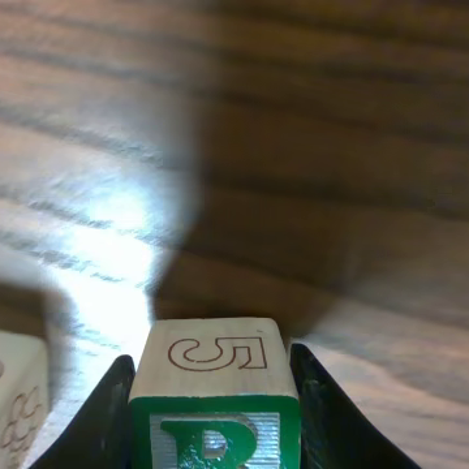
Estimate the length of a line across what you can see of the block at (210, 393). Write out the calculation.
Real span: about 2.9 cm
Opposite edges: (130, 393), (296, 393)
Span in the image = 296 - 130 = 166 px
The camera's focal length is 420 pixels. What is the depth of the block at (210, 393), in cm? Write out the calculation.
Distance from the camera = focal length * real span / span in the image = 420 * 2.9 / 166 = 7.3 cm
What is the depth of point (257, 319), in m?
0.100
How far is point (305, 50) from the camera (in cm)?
7.8
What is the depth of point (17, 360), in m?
0.105
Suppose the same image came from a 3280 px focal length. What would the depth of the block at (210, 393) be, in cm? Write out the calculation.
Distance from the camera = focal length * real span / span in the image = 3280 * 2.9 / 166 = 57.3 cm
